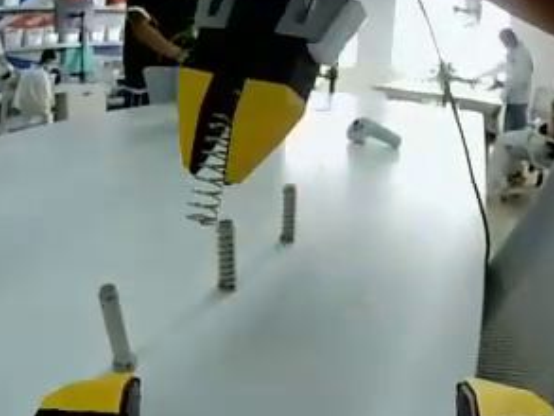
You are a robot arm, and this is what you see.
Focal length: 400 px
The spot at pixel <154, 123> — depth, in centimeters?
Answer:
Estimated at 106.1 cm.
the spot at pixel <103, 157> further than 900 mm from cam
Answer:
No
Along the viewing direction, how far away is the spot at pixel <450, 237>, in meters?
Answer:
Approximately 0.418 m.
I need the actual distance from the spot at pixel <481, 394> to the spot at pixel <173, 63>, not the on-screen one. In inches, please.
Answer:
~59.6 in
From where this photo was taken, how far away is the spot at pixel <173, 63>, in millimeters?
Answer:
The camera is 1408 mm from the spot at pixel <173, 63>.
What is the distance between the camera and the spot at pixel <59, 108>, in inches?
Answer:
Roughly 103.3 in from the viewpoint.
